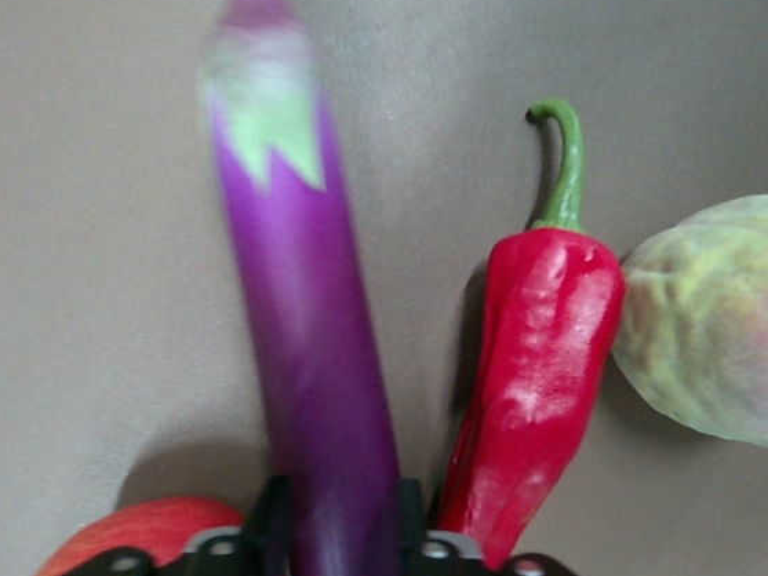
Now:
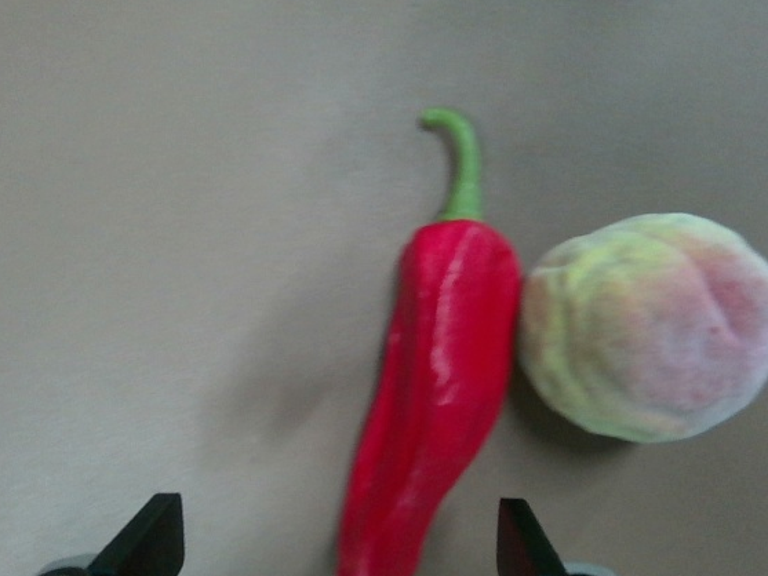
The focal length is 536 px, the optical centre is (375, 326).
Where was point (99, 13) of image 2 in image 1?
[123, 38]
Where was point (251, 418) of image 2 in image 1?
hidden
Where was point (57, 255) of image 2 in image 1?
[126, 308]
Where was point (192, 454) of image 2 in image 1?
hidden
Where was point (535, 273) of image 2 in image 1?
[635, 276]
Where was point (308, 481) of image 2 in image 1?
hidden
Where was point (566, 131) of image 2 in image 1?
[647, 99]
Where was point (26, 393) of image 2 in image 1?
[121, 448]
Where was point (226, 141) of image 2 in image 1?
hidden
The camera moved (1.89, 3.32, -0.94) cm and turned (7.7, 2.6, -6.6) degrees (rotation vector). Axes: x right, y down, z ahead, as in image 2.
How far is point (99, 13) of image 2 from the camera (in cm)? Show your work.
In image 1: (123, 38)
Lens distortion: small
Without the rotation = (123, 38) rotated by (-7.7, -2.6, 6.6) degrees = (139, 94)
Disparity in y = 94 - 13 = 81 px
Pixels from centre = 94 - 326 = -232 px
Depth = (focal length * move down - pixels from centre * move ahead) / disparity = (536 * 3.32 - (-232) * (-0.94)) / 81 = (1779.52 - 218.08) / 81 = 1561.44 / 81 = 19.3 cm
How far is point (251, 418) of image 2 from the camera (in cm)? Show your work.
In image 1: hidden, so can't triangulate
Depth ~ 19.6 cm
